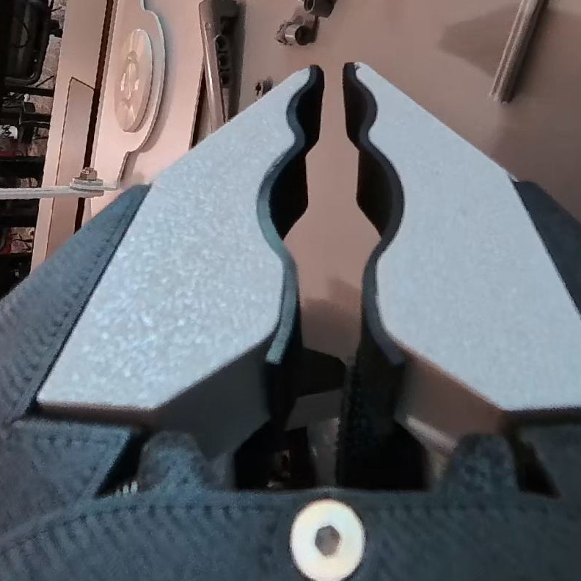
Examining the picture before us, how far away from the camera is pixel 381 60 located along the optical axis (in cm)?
17.1

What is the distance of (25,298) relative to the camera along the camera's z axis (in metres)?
0.08

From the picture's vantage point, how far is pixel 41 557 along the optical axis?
5.7 centimetres

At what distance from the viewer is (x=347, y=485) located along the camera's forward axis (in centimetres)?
19.1

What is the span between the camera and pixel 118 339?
0.08m

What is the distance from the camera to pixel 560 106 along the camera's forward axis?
123 mm

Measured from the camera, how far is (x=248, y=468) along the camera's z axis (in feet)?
0.66

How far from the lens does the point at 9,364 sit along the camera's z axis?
0.245ft

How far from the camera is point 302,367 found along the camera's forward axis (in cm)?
18.3
